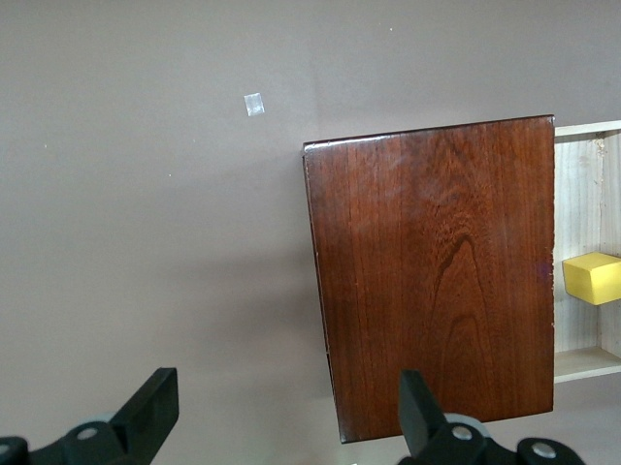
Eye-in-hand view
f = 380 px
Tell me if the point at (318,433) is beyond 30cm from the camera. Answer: Yes
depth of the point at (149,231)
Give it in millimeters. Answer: 583mm
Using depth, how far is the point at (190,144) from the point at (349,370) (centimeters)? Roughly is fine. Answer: 39cm
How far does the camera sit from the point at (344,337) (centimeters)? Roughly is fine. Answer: 41cm
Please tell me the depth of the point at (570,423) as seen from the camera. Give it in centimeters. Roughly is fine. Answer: 69cm
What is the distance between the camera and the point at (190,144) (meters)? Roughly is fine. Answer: 0.56m
